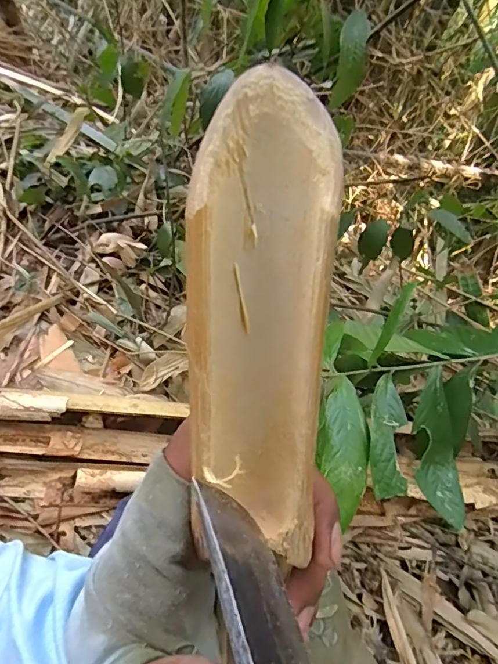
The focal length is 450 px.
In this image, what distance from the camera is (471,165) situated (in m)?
2.189

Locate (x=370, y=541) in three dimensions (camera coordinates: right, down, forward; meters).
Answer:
(0.184, 0.318, 0.680)

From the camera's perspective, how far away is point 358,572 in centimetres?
64.9

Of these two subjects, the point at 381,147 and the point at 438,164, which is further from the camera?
the point at 438,164

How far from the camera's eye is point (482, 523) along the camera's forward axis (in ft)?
2.461

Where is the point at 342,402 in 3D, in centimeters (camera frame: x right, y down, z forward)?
(10.4, 7.8, 49.7)

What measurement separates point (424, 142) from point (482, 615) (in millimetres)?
2170

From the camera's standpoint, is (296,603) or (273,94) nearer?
(273,94)

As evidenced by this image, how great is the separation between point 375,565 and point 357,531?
49 millimetres

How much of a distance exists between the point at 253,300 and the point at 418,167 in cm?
230.6

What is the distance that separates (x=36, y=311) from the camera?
72.6 centimetres

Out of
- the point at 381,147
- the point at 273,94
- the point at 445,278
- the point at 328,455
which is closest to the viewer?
the point at 273,94

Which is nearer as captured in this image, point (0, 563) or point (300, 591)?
point (300, 591)

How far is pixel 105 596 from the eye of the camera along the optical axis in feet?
0.504

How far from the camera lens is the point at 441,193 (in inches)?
81.19

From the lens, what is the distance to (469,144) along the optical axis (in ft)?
7.161

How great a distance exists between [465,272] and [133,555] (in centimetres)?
152.6

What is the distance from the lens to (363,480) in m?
0.462

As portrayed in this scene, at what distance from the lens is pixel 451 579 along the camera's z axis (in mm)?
670

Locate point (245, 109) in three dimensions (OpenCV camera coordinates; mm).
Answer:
(-1, -58, 117)

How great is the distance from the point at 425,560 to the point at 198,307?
69.9cm

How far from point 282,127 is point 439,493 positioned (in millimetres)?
520

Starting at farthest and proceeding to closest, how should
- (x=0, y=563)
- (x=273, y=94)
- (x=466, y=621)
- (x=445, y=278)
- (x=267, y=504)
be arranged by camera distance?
1. (x=445, y=278)
2. (x=466, y=621)
3. (x=0, y=563)
4. (x=267, y=504)
5. (x=273, y=94)
